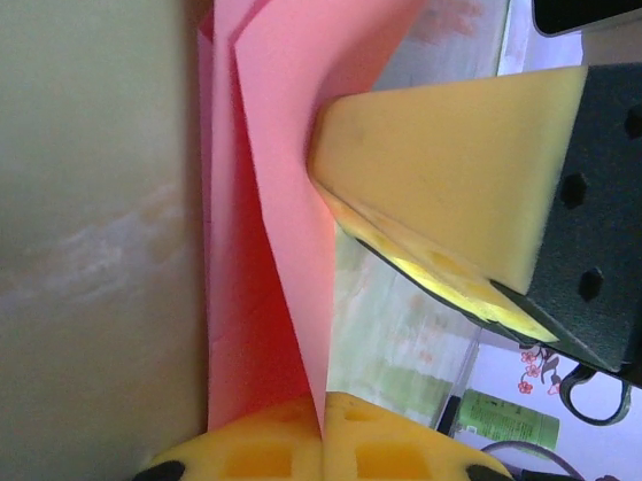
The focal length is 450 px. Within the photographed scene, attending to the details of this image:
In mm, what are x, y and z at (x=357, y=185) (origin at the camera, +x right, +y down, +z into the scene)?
(6, -9, 75)

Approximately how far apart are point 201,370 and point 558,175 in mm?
63

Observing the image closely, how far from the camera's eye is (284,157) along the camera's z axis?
70 millimetres

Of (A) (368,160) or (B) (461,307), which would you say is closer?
(A) (368,160)

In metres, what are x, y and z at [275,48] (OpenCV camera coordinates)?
(-0.006, -0.026, 0.062)

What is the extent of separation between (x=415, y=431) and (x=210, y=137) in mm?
55

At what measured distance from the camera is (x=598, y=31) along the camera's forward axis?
0.128 m

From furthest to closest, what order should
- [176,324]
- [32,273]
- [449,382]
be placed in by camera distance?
[449,382] > [176,324] > [32,273]

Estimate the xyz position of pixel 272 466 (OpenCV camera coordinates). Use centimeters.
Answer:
(-0.8, 3.5, 7.0)

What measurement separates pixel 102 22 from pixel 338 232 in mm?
71

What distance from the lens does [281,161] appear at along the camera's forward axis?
0.069m

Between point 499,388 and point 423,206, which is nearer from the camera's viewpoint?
point 423,206

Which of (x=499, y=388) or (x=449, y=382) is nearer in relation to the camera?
(x=449, y=382)

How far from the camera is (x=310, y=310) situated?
0.255 ft

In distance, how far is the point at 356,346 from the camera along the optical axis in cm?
14.0

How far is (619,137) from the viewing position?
72 millimetres

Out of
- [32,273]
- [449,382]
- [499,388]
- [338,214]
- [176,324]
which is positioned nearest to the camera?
[32,273]

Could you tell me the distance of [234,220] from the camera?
0.217 ft

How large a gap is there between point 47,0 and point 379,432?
0.232 ft

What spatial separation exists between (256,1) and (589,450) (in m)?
0.753

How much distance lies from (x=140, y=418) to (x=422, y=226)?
0.163ft

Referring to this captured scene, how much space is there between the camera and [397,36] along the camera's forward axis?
0.313 feet

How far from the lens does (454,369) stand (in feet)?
1.409
